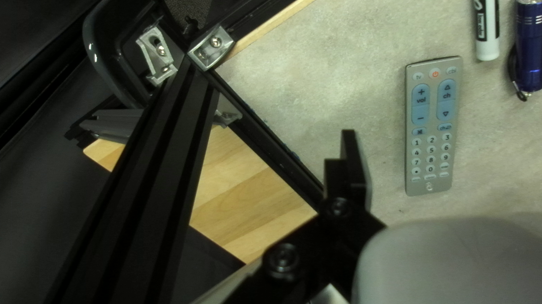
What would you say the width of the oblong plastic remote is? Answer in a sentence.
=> I'd put it at 0.05 m.
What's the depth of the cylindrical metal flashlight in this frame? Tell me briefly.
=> 0.30 m from the camera.
